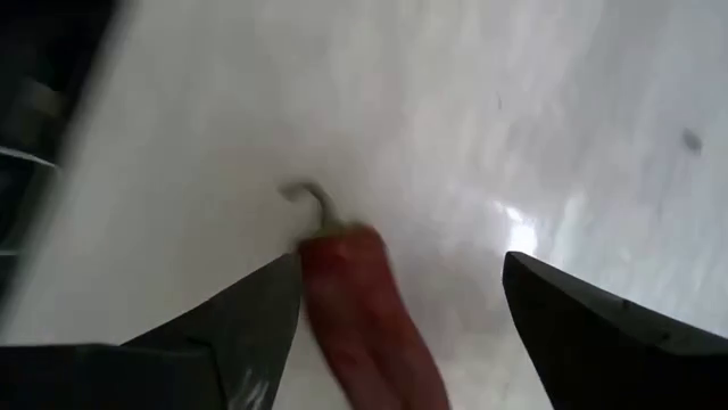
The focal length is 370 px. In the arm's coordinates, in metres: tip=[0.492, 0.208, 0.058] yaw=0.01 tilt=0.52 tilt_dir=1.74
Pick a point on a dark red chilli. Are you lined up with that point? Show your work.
Dark red chilli: at (361, 305)
Going straight down, the gripper lands at: (402, 267)
Error right in the image ≈ -0.015 m
Error up in the image ≈ -0.014 m
Image right, in the arm's axes = (cos(yaw), sin(yaw)) = (cos(0.01), sin(0.01)) = (1.000, 0.010)
Image up, in the arm's axes = (-sin(yaw), cos(yaw)) = (-0.010, 1.000)
Move = error right × image right + error up × image up = -0.015 × (1.000, 0.010) + (-0.014) × (-0.010, 1.000) = (-0.015, -0.014) m
New position = tip + move = (0.492, 0.208) + (-0.015, -0.014) = (0.477, 0.194) m
Length of the move = √((-0.015)² + (-0.014)²) = 0.021 m
Lined up (within 0.02 m)? 0.021 ≥ 0.02, so no
